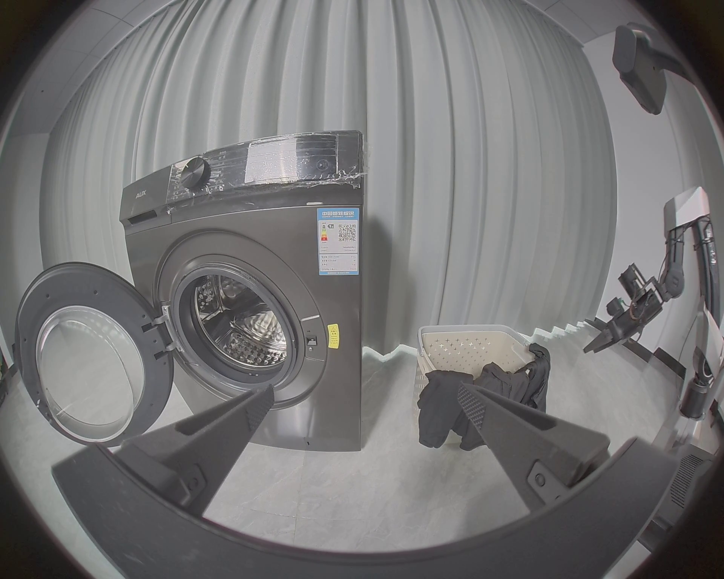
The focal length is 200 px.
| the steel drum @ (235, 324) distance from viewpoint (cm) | 69 |
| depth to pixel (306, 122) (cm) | 65 |
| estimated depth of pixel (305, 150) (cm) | 26 |
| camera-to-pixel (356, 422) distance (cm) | 47 |
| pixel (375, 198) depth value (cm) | 82 |
